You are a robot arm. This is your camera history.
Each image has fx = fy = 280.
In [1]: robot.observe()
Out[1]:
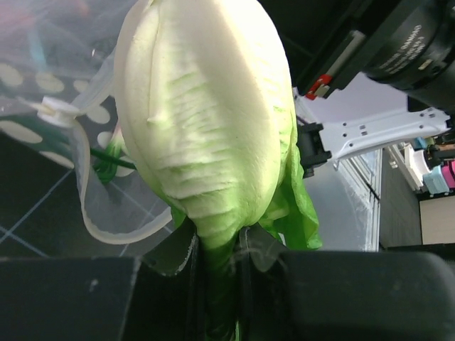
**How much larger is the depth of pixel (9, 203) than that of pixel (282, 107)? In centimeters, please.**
16.6

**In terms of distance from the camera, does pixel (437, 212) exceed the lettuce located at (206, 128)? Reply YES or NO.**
YES

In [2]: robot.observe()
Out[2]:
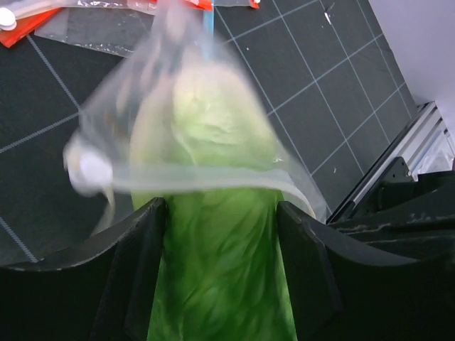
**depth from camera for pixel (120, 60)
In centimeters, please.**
28.9

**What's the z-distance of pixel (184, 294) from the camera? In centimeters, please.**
12.6

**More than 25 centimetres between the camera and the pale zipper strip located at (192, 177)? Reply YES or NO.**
NO

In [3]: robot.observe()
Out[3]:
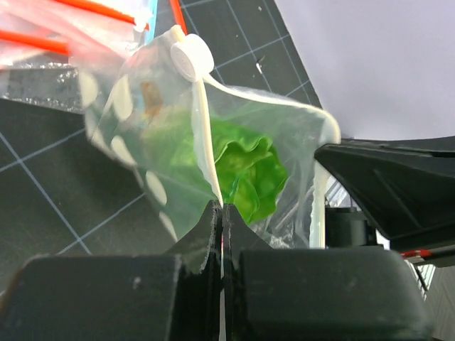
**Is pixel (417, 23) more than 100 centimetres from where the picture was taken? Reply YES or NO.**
NO

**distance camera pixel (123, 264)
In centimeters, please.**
3.3

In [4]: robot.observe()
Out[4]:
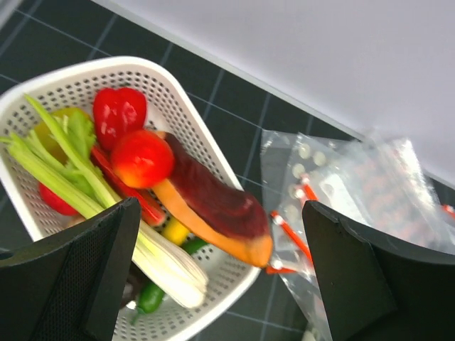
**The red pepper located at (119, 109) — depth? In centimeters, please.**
37.1

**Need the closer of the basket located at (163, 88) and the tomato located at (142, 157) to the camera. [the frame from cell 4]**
tomato

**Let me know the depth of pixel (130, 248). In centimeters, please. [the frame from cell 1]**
35.0

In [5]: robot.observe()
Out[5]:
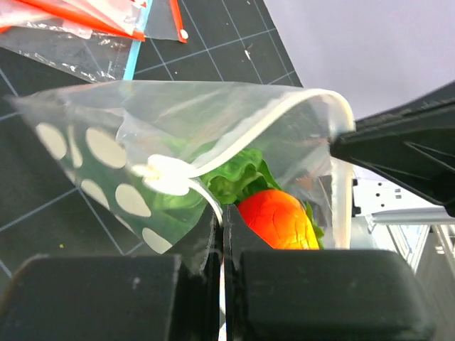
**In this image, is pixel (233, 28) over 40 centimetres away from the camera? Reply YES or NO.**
YES

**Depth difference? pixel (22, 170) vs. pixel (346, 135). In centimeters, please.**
16.3

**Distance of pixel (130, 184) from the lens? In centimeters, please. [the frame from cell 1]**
37.2

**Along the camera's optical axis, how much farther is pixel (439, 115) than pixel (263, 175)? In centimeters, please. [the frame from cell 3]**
34.2

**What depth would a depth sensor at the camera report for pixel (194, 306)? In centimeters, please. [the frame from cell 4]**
34.7

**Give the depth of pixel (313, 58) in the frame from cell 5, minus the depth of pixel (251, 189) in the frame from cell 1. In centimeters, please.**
59.3

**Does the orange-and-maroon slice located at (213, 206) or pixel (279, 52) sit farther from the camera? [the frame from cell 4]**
pixel (279, 52)

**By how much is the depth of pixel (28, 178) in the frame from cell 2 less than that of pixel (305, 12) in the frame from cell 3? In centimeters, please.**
36.9

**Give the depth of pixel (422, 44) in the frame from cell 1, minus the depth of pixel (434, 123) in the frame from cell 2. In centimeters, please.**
-42.5

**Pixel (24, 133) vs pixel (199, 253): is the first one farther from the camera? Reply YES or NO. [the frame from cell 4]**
NO

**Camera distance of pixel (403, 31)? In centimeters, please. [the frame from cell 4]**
40.1

